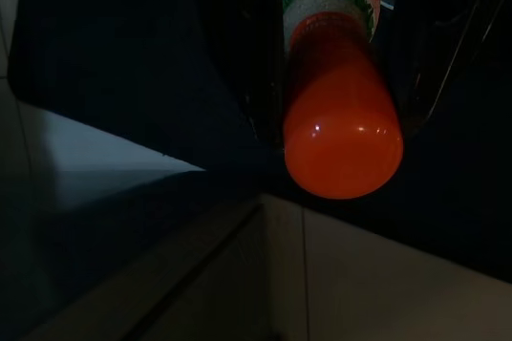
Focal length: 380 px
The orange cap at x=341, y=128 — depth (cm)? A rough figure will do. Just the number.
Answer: 7
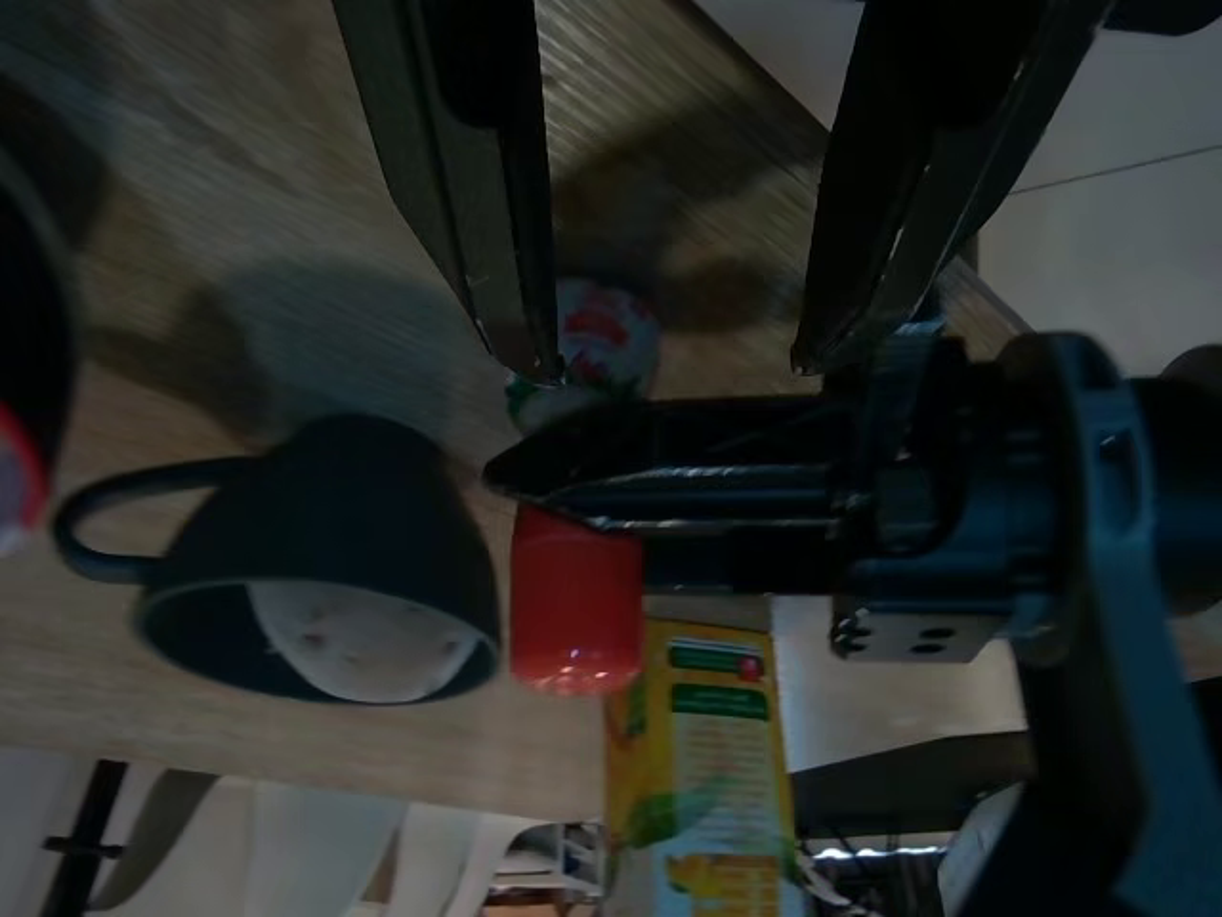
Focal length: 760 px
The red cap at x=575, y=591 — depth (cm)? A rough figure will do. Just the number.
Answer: 15
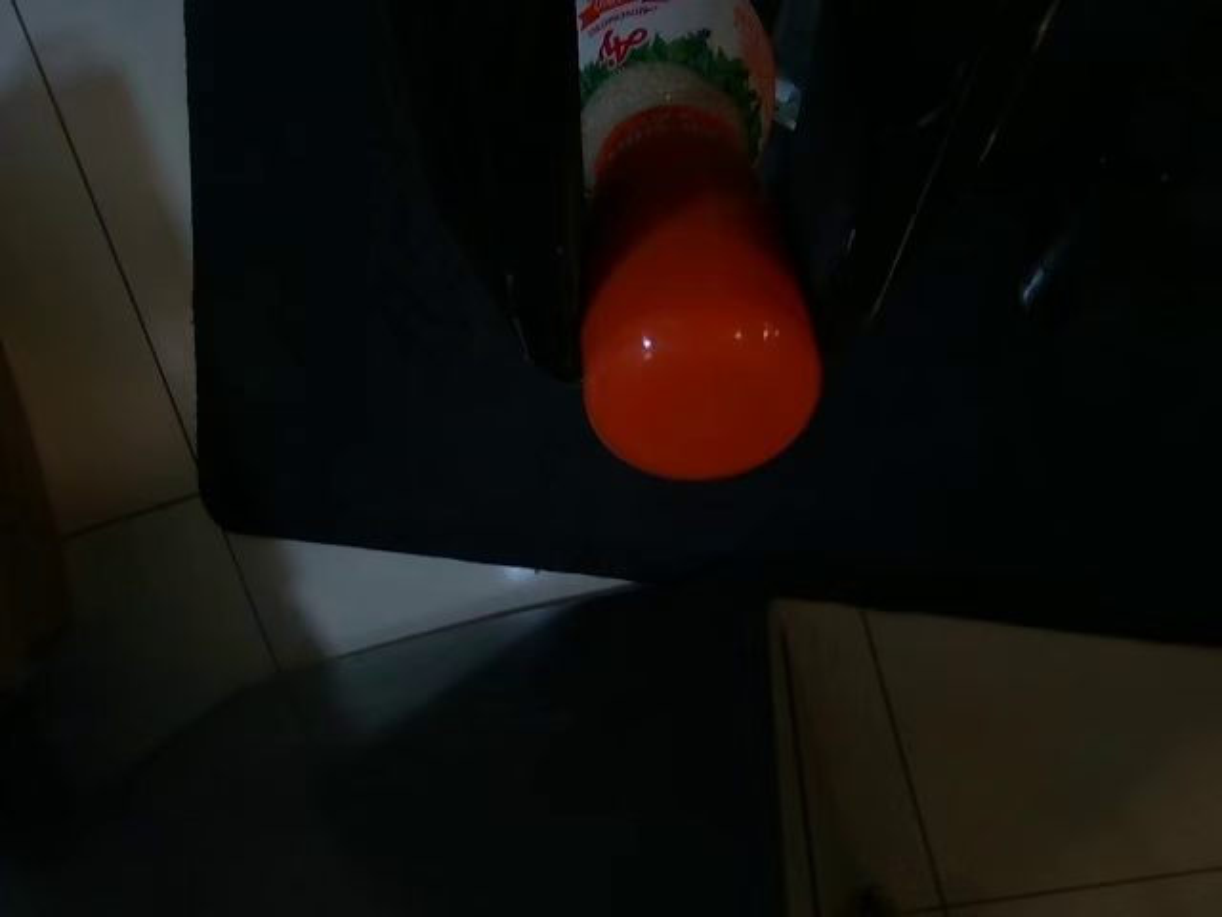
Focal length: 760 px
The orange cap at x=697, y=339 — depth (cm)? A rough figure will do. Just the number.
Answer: 7
